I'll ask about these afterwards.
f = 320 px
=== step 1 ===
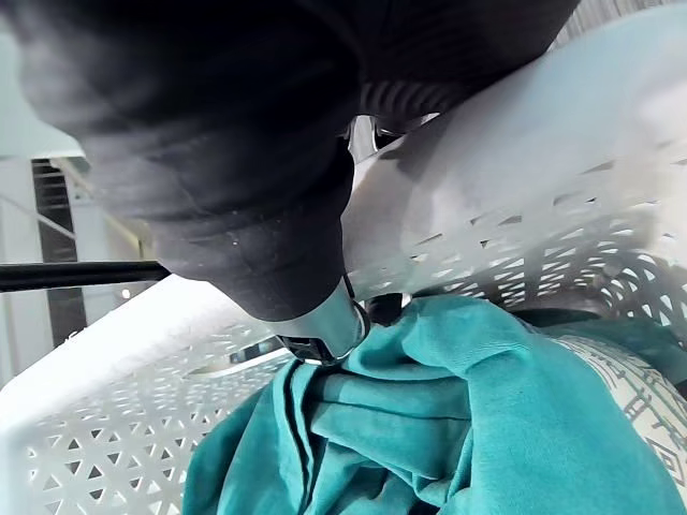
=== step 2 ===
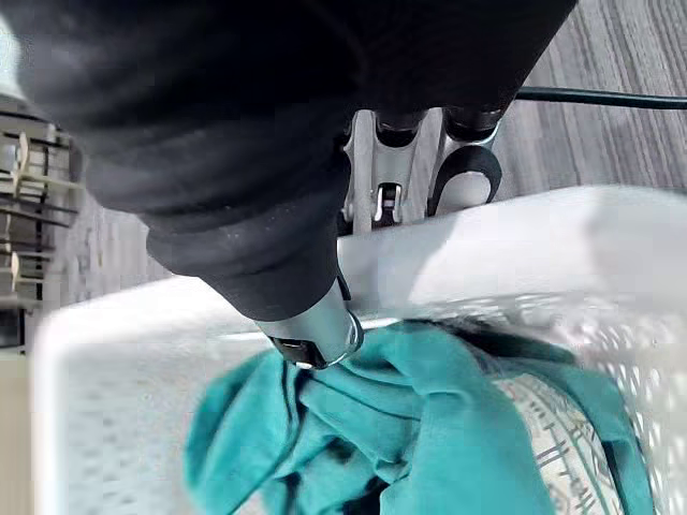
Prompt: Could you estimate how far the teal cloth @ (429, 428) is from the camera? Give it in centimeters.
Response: 10.1cm

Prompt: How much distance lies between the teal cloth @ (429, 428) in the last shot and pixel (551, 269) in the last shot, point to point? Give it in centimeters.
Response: 5.9cm

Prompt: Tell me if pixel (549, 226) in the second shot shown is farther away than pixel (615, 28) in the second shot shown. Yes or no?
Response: no

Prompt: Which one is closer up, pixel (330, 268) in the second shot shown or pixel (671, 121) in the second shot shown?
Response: pixel (330, 268) in the second shot shown

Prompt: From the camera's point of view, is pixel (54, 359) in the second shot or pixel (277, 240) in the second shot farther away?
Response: pixel (54, 359) in the second shot

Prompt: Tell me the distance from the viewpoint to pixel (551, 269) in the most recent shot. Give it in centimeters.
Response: 8.5cm

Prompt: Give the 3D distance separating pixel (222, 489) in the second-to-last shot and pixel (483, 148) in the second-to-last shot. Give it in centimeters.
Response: 17.5cm

